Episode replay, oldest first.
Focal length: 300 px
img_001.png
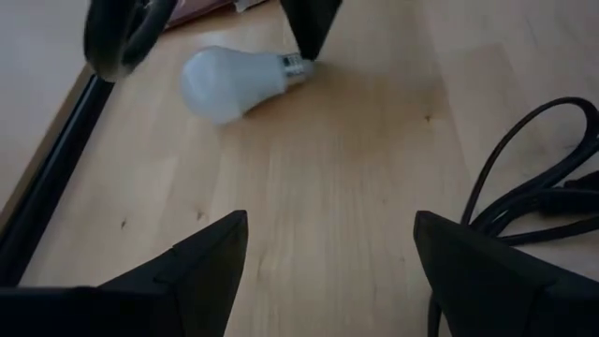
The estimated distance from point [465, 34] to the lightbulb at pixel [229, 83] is 19cm.
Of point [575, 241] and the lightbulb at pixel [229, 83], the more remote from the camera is the lightbulb at pixel [229, 83].
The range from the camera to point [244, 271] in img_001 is 20cm.
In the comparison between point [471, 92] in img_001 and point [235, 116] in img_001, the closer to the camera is point [471, 92] in img_001.
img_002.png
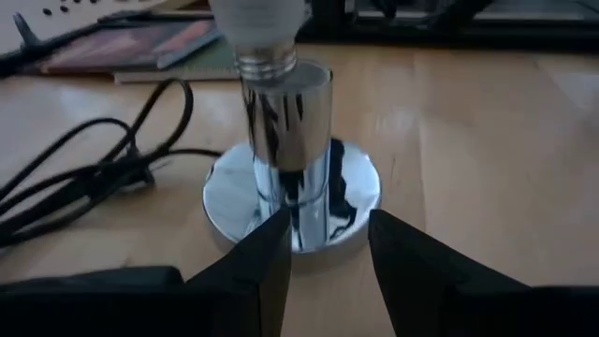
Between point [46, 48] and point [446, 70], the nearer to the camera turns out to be point [446, 70].
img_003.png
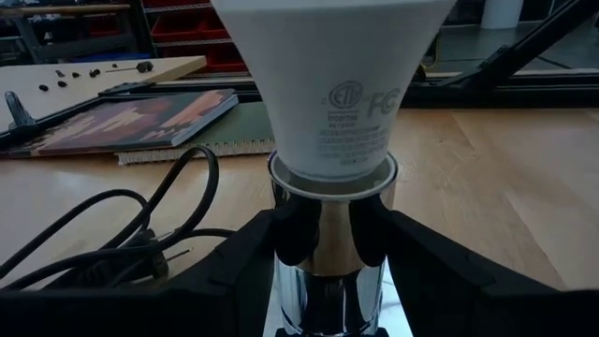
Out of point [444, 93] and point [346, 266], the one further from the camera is point [444, 93].
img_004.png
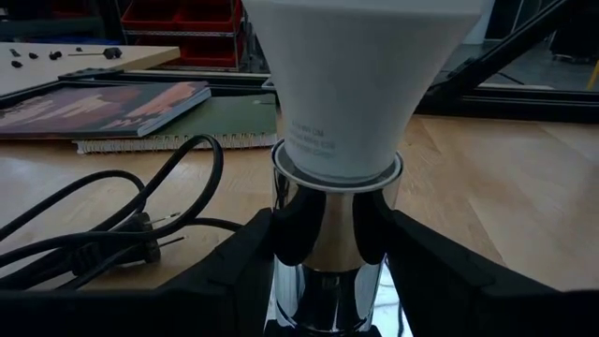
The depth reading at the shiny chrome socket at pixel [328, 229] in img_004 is 9cm.
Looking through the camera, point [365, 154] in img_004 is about 8cm away.
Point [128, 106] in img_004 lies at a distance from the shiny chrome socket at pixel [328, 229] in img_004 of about 31cm.
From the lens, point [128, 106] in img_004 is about 32cm away.
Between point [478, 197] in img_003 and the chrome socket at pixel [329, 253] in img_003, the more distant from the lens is point [478, 197] in img_003.
